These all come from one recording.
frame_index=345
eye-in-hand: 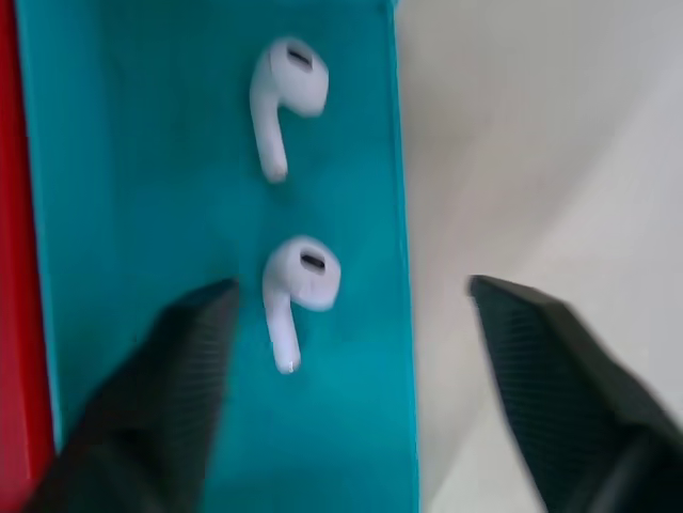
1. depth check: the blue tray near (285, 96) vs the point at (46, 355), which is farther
The blue tray near (285, 96)
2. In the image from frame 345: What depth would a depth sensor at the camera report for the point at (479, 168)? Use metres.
0.141 m
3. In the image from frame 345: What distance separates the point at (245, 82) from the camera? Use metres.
0.132 m
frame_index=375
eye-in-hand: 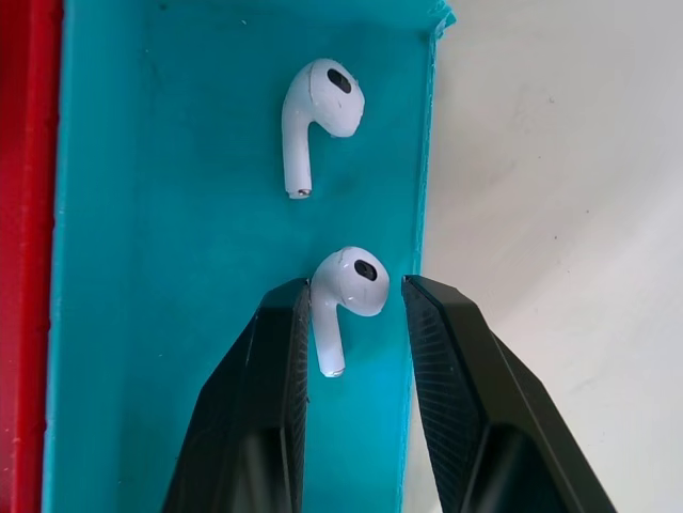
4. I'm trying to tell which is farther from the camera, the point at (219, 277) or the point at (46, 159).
The point at (219, 277)
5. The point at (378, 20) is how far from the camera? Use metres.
0.116 m
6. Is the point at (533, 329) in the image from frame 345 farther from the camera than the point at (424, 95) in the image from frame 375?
No
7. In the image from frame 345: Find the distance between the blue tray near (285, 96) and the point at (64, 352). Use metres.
0.091 m
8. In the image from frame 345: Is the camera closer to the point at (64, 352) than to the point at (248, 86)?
Yes
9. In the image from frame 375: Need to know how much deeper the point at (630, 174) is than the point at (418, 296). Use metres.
0.051 m
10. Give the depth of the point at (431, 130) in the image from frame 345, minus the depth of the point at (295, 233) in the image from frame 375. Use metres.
0.021 m
